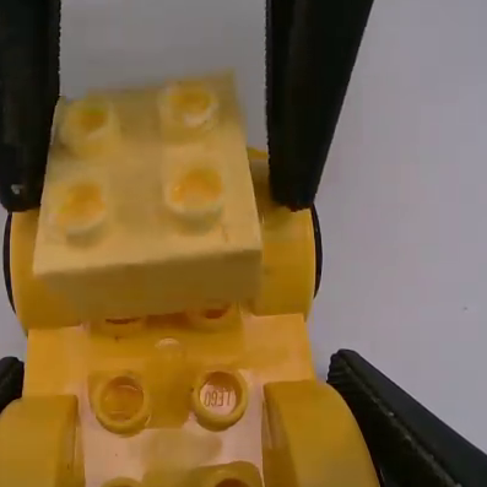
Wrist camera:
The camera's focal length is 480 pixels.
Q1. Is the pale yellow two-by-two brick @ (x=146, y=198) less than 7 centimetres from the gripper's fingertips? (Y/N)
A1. Y

